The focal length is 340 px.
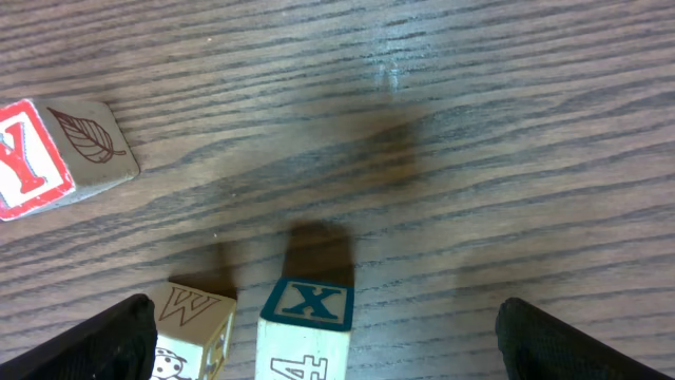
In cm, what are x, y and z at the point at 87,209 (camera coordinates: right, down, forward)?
(-10.0, 0.8, 13.7)

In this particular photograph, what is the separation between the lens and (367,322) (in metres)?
0.135

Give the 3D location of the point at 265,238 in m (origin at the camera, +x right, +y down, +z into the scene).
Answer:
(-0.027, 0.019, 0.132)

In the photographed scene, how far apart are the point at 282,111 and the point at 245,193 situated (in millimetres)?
34

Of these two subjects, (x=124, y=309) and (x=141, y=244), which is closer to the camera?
(x=124, y=309)

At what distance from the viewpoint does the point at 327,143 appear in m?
0.123

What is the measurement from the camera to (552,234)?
0.397ft

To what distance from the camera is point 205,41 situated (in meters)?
0.120

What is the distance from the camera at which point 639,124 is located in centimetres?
11.1

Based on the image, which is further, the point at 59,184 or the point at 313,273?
the point at 313,273

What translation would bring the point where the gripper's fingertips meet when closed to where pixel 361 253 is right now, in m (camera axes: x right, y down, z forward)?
(0.010, -0.010, 0.035)

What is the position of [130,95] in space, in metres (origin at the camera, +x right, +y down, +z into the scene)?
(-0.076, -0.035, 0.126)

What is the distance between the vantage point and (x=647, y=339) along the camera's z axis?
0.411 feet

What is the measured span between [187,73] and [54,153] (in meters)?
0.049

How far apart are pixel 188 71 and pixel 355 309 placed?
0.358 ft

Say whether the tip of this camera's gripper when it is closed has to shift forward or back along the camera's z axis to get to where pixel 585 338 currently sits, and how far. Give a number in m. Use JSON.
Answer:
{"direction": "back", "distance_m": 0.027}

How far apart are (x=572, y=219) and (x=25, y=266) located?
0.219 metres

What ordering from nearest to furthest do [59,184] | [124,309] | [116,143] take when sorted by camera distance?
[124,309], [59,184], [116,143]

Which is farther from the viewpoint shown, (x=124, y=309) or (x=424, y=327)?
(x=424, y=327)

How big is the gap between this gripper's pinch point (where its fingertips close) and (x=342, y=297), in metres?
0.028

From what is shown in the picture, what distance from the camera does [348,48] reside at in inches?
4.56

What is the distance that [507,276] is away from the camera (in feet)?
0.412

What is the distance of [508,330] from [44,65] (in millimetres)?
180

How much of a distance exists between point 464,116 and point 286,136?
62 millimetres

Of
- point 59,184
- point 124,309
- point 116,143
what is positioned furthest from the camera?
point 116,143

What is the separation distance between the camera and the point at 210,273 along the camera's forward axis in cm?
13.7

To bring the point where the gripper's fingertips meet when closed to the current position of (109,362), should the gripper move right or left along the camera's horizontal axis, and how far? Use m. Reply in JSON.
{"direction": "left", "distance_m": 0.050}
